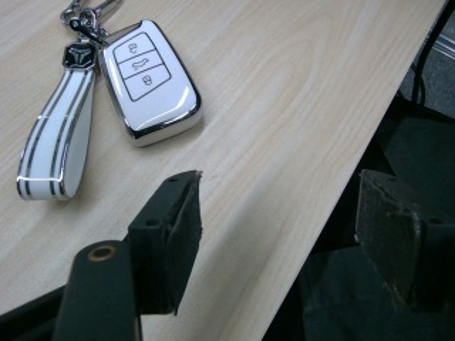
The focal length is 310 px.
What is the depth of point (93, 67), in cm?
16.1
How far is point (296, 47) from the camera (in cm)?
19.3
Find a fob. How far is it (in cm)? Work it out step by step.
Location: (154, 93)
Opposite edges: (113, 97), (182, 67)
Apparent size = sqrt((182 - 113)**2 + (97 - 67)**2) = 75 px
Real size ~ 3.7 cm
Depth = focal length * real size / apparent size = 310 * 3.7 / 75 = 15.3 cm
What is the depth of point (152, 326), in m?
0.12
